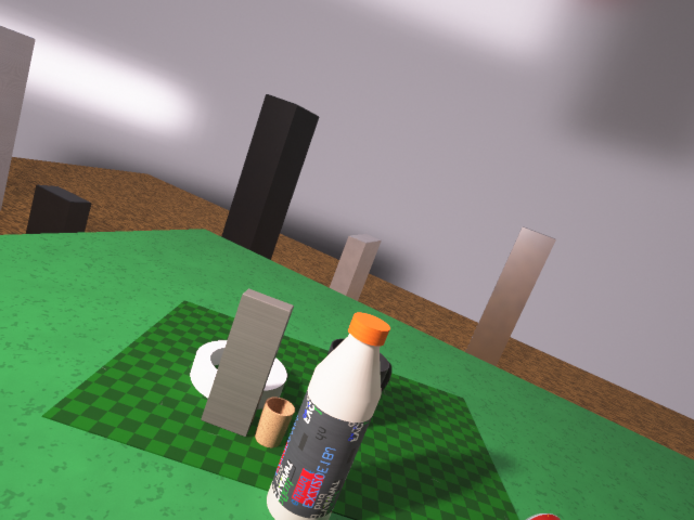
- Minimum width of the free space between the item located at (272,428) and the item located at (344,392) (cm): 4.1
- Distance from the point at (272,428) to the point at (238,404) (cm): 4.1
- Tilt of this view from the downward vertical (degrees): 78
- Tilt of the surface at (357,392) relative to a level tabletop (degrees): 67
